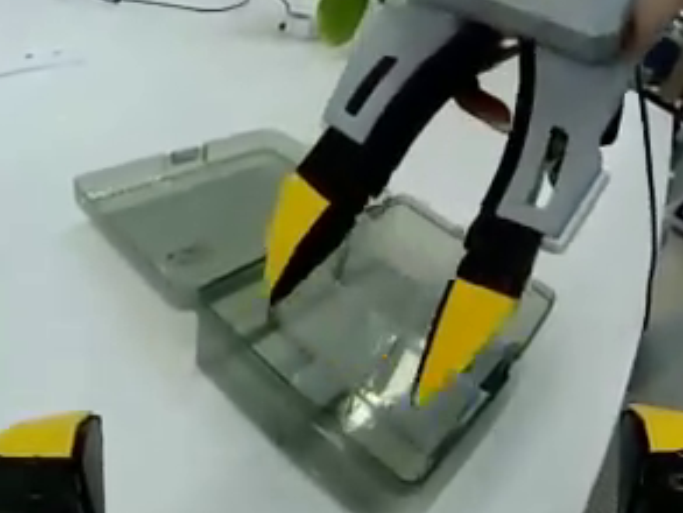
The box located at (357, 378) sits 24.1 cm from the camera.
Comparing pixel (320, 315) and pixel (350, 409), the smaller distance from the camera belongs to pixel (350, 409).
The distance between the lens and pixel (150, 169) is 28.0 cm.
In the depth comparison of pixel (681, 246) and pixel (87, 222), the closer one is pixel (87, 222).
